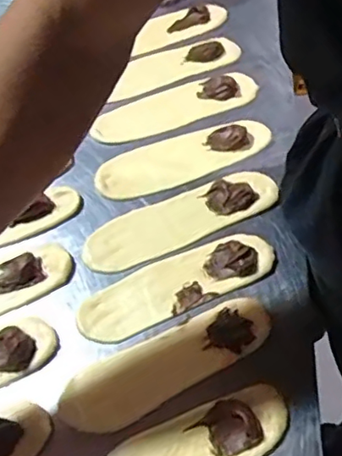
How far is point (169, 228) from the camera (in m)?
0.616
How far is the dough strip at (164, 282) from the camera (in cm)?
58.0
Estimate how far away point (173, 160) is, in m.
0.666
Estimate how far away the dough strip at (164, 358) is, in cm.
53.9
